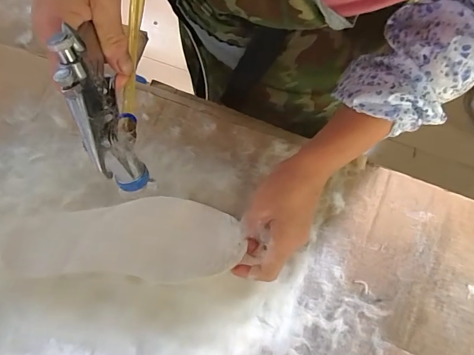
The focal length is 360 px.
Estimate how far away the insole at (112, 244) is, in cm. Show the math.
Endpoints: (8, 240), (245, 240)
Actual span ≈ 25.8 cm
Apparent span = 245 − 8 = 237 px
Distance = focal length × actual span ÷ apparent span = 360 × 25.8 ÷ 237 = 39.2 cm
